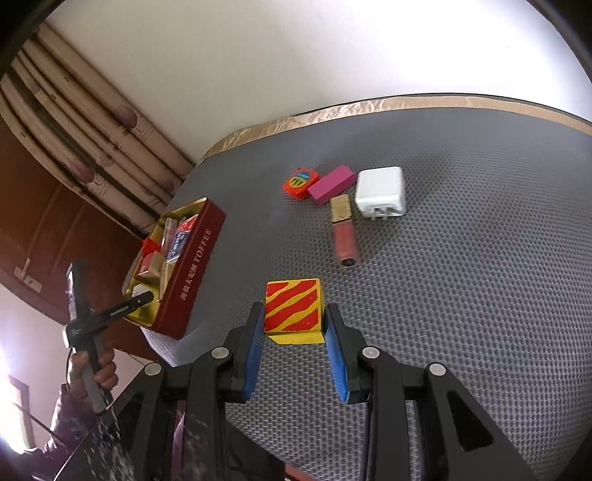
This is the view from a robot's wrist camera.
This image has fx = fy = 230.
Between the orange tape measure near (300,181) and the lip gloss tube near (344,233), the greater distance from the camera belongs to the orange tape measure.
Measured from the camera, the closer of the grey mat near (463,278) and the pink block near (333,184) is the grey mat.
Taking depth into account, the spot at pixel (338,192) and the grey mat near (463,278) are 18 centimetres apart.
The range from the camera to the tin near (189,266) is 31 centimetres.
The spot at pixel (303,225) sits 28 centimetres from the camera.
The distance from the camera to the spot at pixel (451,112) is 25 centimetres.
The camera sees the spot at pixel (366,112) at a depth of 35 centimetres.
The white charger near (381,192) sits 21 centimetres from the camera.
